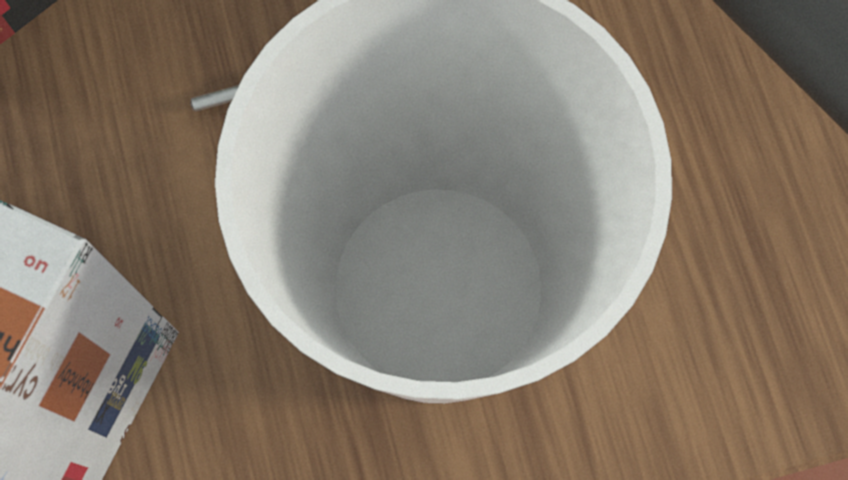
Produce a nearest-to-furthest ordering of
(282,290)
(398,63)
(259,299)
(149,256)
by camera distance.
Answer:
1. (259,299)
2. (282,290)
3. (398,63)
4. (149,256)

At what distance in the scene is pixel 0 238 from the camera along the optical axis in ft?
0.768

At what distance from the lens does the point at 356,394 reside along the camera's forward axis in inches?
12.63

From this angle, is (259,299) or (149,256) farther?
(149,256)

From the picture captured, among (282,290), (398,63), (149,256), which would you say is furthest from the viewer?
(149,256)

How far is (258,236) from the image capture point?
0.807ft

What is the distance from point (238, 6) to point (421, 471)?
14.2 cm

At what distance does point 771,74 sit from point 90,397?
0.205 m

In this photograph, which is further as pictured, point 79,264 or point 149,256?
point 149,256

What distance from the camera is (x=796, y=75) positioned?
0.919 ft

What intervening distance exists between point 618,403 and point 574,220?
5.9 cm

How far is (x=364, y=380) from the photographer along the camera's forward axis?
0.725 feet

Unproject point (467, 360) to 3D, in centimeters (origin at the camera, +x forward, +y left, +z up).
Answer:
(31.9, -1.1, -3.2)

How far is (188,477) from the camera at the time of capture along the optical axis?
1.034ft

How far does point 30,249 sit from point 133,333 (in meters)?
0.058

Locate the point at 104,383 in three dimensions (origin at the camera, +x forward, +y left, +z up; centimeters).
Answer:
(28.3, 7.4, -3.3)

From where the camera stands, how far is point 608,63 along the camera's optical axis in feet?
0.788

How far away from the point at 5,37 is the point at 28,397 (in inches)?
5.62

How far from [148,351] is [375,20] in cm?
10.9

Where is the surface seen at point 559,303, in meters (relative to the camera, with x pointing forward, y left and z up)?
(0.296, -0.033, -0.015)

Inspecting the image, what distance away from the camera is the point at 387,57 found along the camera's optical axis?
0.266 meters

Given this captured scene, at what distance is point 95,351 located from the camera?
0.268 meters
